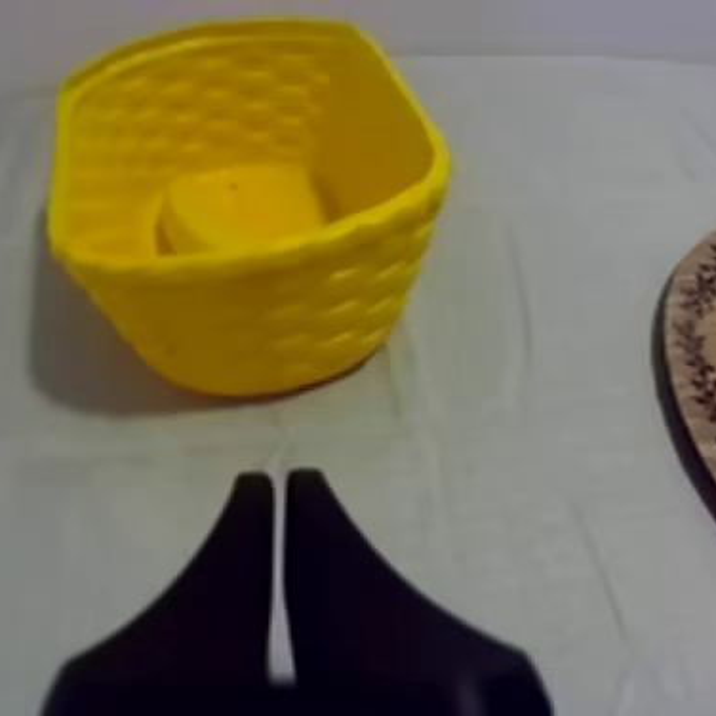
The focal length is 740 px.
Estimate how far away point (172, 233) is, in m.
0.48
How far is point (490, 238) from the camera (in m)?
0.47
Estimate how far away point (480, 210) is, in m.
0.49
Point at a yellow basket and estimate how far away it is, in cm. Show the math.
Position in the image: (248, 322)
Edges: (50, 207), (438, 207)
Size in pixels = 438 - 50 = 388 px
Physical size ≈ 18.7 cm
Distance = focal length * physical size / size in pixels = 740 * 18.7 / 388 = 35.7 cm
